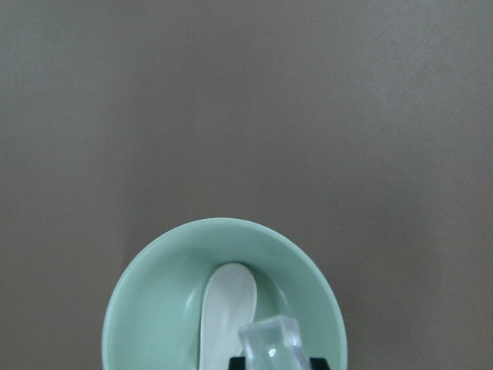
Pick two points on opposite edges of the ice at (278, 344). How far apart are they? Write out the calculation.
True span ≈ 2.7 cm
Edge pixels: (243, 351), (301, 341)
Span in the image = √((301 − 243)² + (351 − 341)²) = 59 px
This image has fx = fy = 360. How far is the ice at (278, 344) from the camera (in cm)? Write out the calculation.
Depth = focal length × true span ÷ span in the image = 360 × 2.7 ÷ 59 = 16.5 cm
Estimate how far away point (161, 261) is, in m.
0.209
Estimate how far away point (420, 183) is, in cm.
24.0
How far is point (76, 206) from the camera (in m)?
0.283
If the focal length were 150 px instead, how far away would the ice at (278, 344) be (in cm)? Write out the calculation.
Depth = focal length × true span ÷ span in the image = 150 × 2.7 ÷ 59 = 6.9 cm
